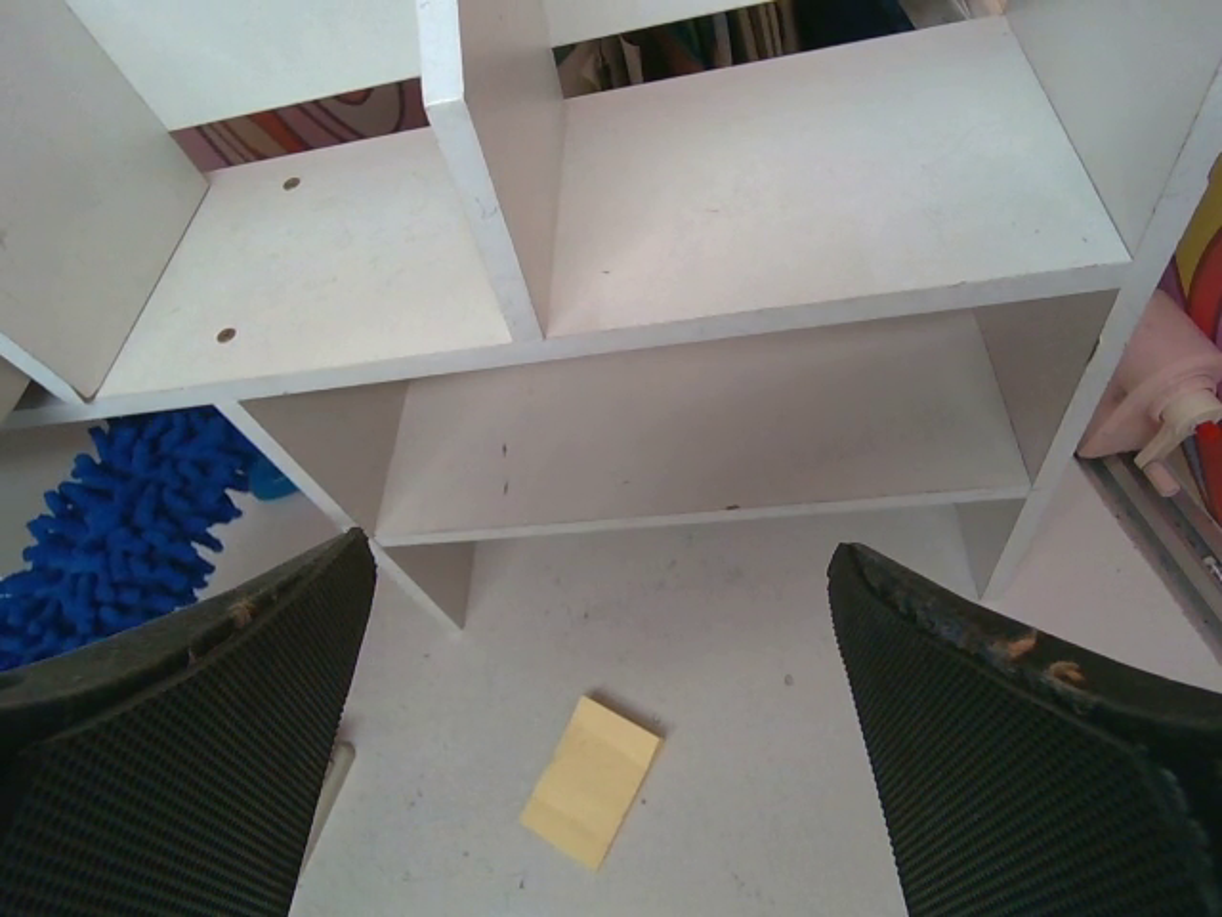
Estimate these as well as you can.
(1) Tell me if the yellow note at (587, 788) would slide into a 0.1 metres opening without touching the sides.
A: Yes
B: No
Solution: A: Yes
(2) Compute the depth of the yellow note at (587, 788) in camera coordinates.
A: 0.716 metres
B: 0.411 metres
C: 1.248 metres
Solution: B: 0.411 metres
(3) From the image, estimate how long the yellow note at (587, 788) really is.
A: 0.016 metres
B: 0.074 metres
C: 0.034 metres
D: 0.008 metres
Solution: B: 0.074 metres
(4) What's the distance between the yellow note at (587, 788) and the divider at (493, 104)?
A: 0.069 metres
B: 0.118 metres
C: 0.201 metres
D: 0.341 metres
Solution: D: 0.341 metres
